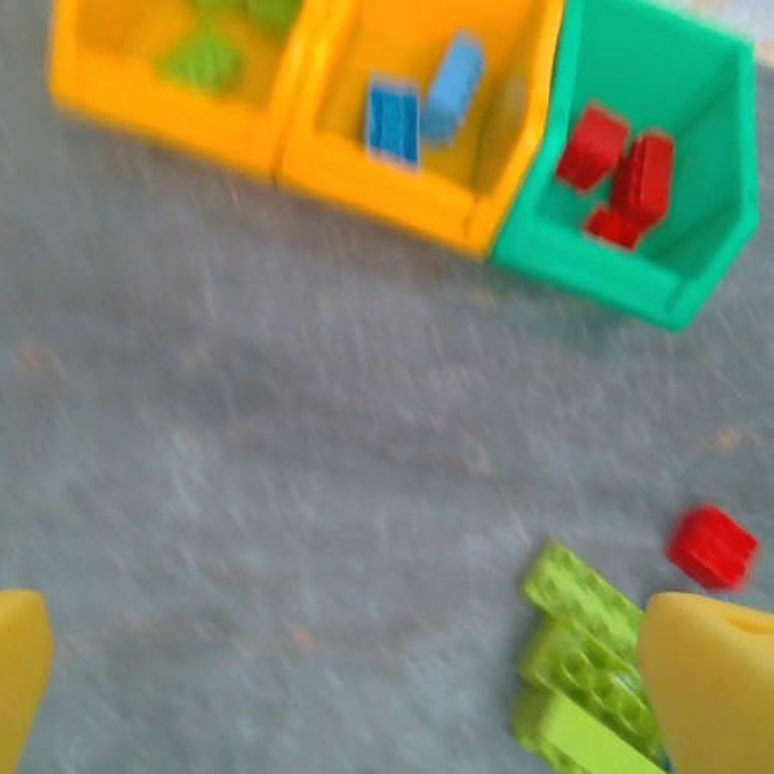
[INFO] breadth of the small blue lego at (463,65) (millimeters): 27
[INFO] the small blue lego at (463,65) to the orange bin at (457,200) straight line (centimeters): 10.9
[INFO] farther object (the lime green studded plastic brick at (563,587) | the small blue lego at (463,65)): small blue lego
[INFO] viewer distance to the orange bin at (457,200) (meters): 0.330
